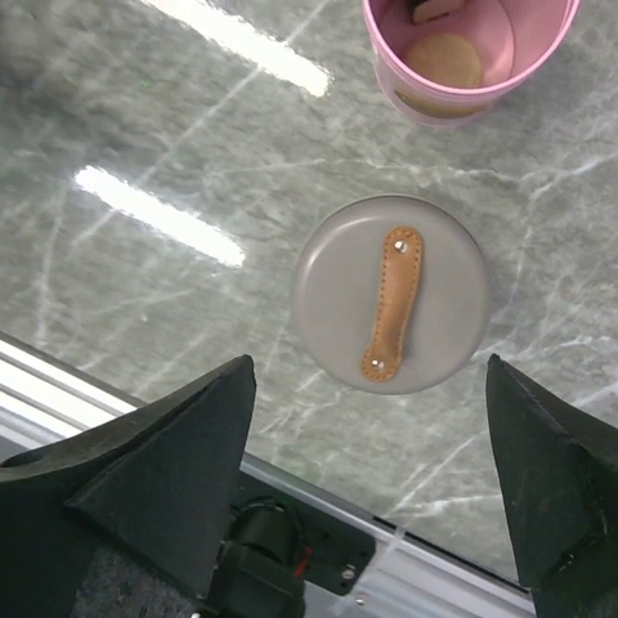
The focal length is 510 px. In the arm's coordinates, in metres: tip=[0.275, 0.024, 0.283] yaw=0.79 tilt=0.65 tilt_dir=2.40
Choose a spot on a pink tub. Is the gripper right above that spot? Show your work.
Pink tub: pixel (469, 45)
Going straight down, the gripper lands at: (384, 297)
Error right in the image: about 0.056 m
Error up in the image: about 0.157 m
Image right, in the arm's axes = (cos(yaw), sin(yaw)) = (cos(0.79), sin(0.79)) = (0.704, 0.710)
Image up, in the arm's axes = (-sin(yaw), cos(yaw)) = (-0.710, 0.704)
Move = error right * image right + error up * image up = 0.056 * (0.704, 0.710) + 0.157 * (-0.710, 0.704) = (-0.072, 0.150) m
Target = tip + move = (0.275, 0.024) + (-0.072, 0.150) = (0.203, 0.174) m
Distance to move = sqrt((-0.072)^2 + 0.150^2) = 0.166 m
Lined up (within 0.02 m)? 0.166 >= 0.02, so no
